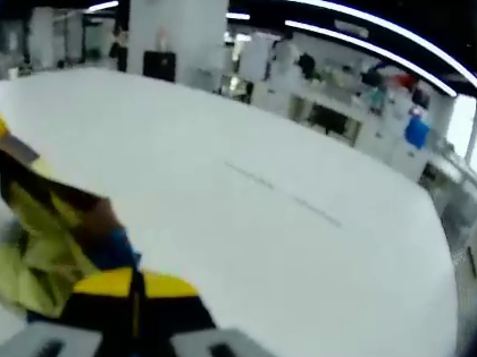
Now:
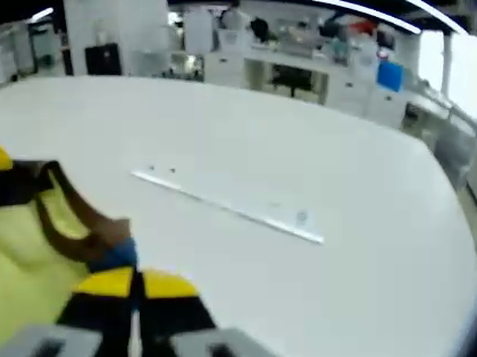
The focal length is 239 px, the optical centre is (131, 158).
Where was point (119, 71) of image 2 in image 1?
[172, 80]
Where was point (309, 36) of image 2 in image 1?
[351, 81]
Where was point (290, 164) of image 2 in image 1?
[324, 180]
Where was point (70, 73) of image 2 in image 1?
[122, 70]
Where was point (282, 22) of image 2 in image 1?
[328, 62]
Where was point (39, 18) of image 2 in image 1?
[95, 10]
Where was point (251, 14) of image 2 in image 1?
[301, 48]
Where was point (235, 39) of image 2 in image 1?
[284, 72]
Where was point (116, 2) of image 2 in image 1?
[182, 14]
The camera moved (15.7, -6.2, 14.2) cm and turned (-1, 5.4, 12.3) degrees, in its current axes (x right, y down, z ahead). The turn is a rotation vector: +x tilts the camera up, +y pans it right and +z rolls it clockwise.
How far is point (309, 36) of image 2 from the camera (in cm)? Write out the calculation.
Match in image 1: (351, 81)
Lens distortion: too large to triangulate
Depth by eye ≈ 350.3 cm
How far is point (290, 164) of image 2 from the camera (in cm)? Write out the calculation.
Match in image 1: (324, 180)
Lens distortion: too large to triangulate
Depth by eye ≈ 33.6 cm
